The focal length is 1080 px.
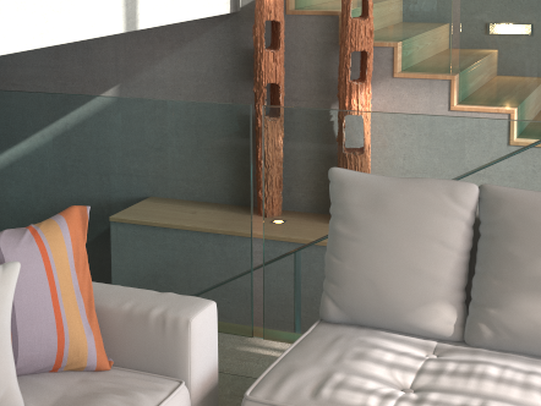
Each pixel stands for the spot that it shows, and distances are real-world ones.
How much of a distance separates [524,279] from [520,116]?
9.48 ft

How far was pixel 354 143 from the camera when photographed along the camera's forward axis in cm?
423

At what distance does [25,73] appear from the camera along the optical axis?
23.2 feet

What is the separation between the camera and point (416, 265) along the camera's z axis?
3482 mm

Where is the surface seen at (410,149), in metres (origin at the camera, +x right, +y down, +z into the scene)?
(0.53, -0.20, 4.16)

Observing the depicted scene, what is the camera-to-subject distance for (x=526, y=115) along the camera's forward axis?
609 centimetres

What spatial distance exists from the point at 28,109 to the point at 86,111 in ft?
0.97

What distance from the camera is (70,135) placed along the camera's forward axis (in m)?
4.68

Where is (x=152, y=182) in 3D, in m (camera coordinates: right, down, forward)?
(-0.50, -0.08, 4.59)

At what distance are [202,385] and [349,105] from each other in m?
3.15

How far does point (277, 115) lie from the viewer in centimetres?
432

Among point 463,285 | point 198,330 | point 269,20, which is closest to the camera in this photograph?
point 198,330

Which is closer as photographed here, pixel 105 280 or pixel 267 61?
pixel 105 280

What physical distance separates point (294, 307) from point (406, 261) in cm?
108

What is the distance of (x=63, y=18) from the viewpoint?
4.55 m

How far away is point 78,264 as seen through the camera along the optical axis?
3187 mm

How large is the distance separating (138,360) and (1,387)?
0.47m

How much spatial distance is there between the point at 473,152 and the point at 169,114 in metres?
1.24

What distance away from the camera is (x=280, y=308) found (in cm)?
451

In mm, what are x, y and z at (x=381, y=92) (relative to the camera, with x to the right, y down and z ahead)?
(630, -636, 6252)

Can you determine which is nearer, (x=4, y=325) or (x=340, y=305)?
(x=4, y=325)

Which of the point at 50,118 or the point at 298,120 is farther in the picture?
the point at 50,118

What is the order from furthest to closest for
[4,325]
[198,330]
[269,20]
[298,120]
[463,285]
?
[269,20]
[298,120]
[463,285]
[198,330]
[4,325]
